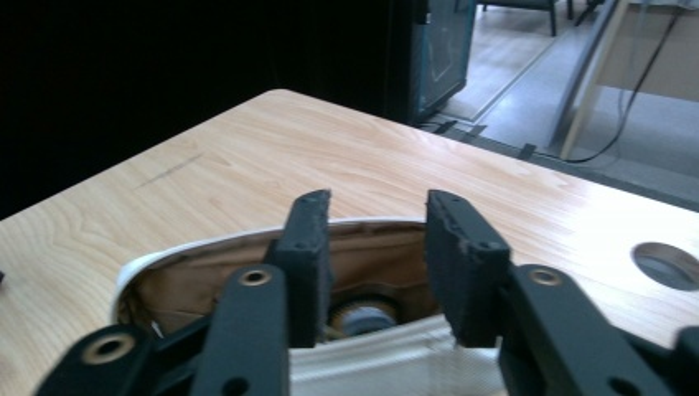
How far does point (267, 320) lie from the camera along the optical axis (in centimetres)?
5.8

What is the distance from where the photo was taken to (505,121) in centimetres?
169.4

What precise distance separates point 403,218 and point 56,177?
106.3 cm

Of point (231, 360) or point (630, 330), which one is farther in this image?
point (630, 330)

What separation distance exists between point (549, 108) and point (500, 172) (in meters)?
1.650

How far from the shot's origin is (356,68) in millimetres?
1387

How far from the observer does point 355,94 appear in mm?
1461

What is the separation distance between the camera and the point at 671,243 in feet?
0.984

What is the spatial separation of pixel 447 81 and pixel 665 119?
97.7 cm

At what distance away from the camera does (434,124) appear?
170.4 cm

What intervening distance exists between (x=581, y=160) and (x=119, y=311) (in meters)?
1.623

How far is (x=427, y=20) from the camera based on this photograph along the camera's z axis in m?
1.305

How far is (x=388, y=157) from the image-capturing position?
42.3cm

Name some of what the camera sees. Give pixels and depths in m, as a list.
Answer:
- pouch (205,286): 0.199 m

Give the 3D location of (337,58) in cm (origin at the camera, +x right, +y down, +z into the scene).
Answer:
(-4.5, -54.4, 139.9)

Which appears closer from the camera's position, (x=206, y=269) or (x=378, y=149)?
(x=206, y=269)

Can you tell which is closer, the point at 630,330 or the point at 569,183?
the point at 630,330

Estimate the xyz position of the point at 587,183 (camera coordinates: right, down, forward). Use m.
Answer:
(0.245, -0.014, 0.365)
